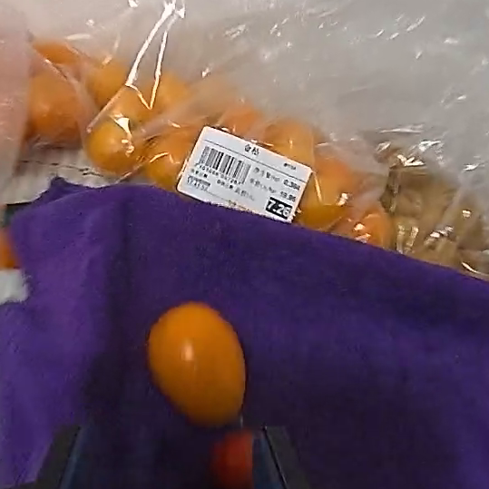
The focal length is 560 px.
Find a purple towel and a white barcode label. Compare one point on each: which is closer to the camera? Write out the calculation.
Purple towel: at (469, 408), depth ≈ 23.3 cm
White barcode label: at (227, 171), depth ≈ 26.1 cm
Compare the depths: 23.3 < 26.1
Closer: purple towel
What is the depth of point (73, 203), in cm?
20.9
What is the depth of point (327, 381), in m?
0.220
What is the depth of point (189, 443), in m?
0.184
